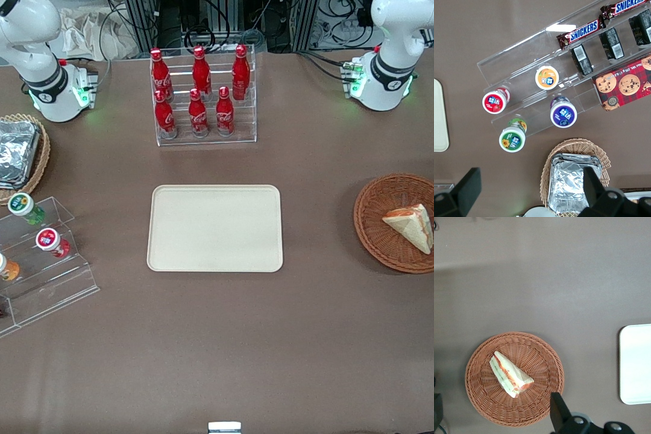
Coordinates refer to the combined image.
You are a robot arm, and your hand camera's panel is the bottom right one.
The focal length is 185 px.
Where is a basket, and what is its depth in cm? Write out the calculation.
Pixel: (483, 407)
Edge pixels: (488, 419), (539, 338)
Span in pixels = √((539 − 488)² + (419 − 338)²) = 96 px
Physical span ≈ 29.4 cm
Depth = focal length × physical span ÷ span in pixels = 185 × 29.4 ÷ 96 = 56.7 cm
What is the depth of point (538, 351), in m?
0.58
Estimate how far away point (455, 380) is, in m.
0.60
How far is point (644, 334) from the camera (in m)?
0.59
